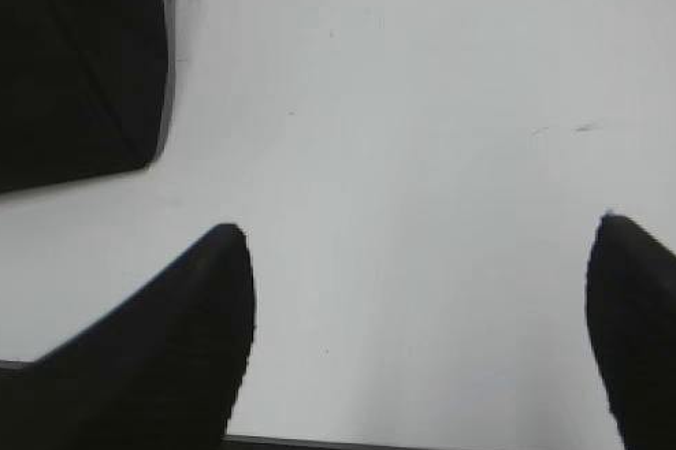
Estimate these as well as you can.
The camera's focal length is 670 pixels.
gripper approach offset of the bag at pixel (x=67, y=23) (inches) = 7.3
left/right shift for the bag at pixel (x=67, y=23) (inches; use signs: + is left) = +5.8
